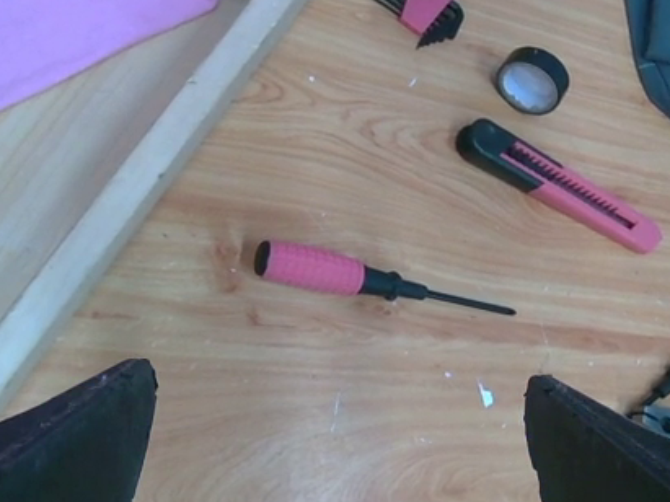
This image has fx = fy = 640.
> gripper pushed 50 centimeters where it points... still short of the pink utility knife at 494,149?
nope
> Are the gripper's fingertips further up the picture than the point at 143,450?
yep
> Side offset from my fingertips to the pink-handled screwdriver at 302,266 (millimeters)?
left by 21 millimeters
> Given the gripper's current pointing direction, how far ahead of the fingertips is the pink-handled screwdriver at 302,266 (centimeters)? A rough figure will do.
14 centimeters
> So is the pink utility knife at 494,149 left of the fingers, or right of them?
right
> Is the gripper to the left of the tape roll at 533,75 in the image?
yep
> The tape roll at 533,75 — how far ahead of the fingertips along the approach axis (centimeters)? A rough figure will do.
27 centimeters
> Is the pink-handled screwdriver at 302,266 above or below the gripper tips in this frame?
above
